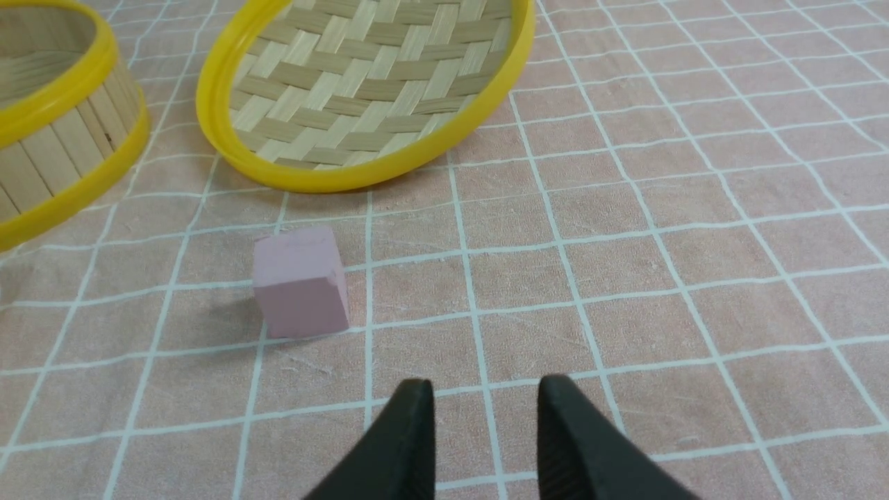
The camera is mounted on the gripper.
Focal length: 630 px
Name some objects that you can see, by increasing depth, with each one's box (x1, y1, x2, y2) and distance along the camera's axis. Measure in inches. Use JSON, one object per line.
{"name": "pink cube", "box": [253, 226, 349, 338], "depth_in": 10.4}
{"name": "yellow woven basket", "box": [0, 0, 149, 251], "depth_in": 14.0}
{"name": "yellow woven basket", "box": [197, 0, 535, 192], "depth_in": 16.7}

